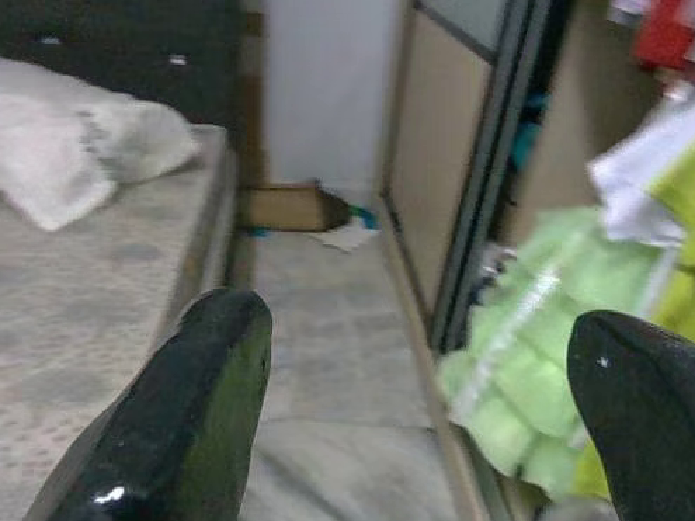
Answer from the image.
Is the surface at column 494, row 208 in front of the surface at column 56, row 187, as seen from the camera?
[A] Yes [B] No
[B] No
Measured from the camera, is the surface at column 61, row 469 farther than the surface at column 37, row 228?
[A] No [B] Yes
[A] No
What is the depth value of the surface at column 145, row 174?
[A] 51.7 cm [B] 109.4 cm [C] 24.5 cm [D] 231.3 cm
[B] 109.4 cm
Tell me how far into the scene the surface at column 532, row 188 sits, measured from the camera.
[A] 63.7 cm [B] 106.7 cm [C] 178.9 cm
[B] 106.7 cm
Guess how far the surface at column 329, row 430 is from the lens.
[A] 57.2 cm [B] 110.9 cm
[B] 110.9 cm
